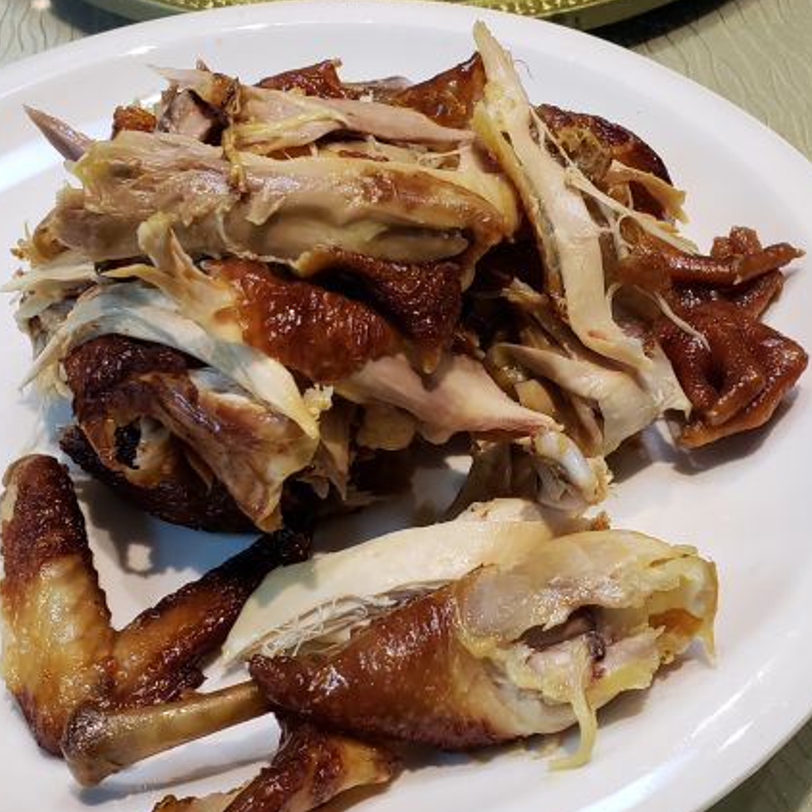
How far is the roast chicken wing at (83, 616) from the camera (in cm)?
25.1
